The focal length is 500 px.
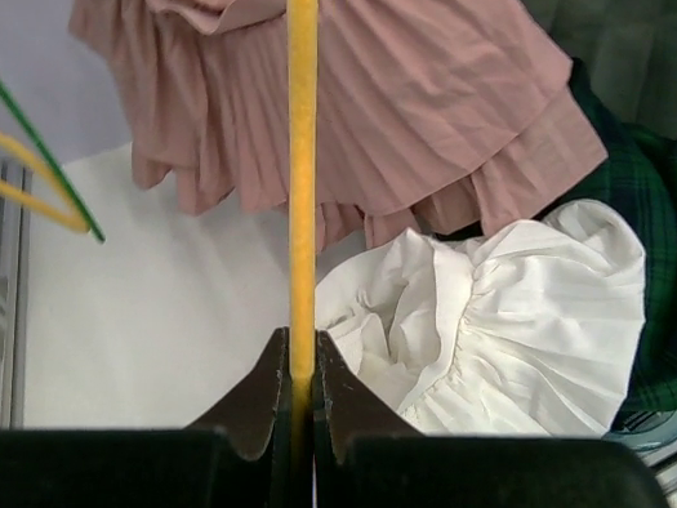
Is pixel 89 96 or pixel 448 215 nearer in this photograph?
pixel 448 215

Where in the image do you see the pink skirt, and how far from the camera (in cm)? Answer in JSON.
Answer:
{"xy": [351, 87], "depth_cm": 38.7}

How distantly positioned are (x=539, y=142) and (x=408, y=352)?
19.8 cm

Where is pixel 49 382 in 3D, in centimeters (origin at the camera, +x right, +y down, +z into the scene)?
(-33.2, 14.7, 55.3)

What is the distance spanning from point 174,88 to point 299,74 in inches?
17.22

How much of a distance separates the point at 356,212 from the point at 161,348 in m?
0.277

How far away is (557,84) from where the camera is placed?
365mm

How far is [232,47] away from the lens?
42.0 cm

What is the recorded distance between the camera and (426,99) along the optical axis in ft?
1.239

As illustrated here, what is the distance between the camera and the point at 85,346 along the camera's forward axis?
0.581 meters

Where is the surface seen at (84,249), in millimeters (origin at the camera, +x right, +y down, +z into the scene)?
(-351, -6, 676)

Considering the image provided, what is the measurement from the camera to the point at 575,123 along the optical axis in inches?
15.56

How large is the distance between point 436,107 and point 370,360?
22.9 cm

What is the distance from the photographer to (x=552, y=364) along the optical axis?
0.395m

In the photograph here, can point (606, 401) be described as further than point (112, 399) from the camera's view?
No

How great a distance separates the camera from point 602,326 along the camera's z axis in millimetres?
391

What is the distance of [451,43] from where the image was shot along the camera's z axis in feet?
1.145

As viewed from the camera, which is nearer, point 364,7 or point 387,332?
point 364,7
